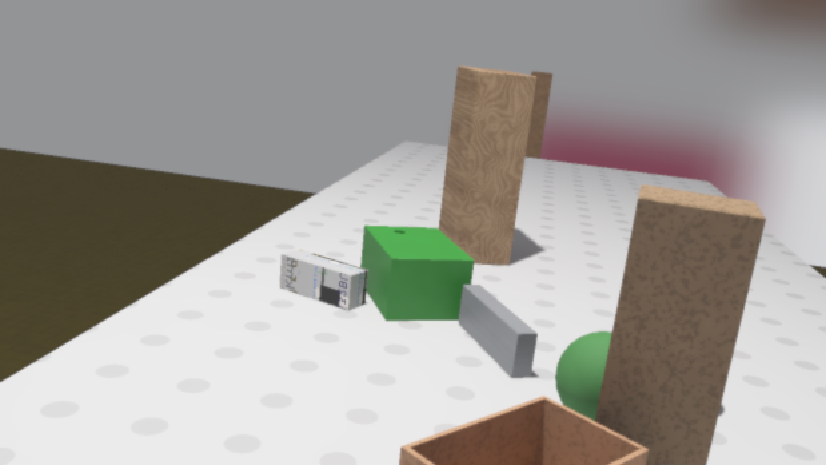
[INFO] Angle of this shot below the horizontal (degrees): 14
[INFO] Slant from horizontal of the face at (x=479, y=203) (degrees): 90
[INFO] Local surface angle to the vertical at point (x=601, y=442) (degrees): 0
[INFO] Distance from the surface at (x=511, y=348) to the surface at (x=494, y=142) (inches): 11.1
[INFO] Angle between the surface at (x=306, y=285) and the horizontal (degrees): 90
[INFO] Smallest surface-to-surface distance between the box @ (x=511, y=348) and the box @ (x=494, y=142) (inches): 6.5
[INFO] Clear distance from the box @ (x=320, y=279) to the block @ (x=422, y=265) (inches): 0.3
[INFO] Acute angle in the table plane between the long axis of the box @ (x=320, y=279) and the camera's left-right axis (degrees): 33
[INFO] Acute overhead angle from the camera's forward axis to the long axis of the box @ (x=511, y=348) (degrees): 20
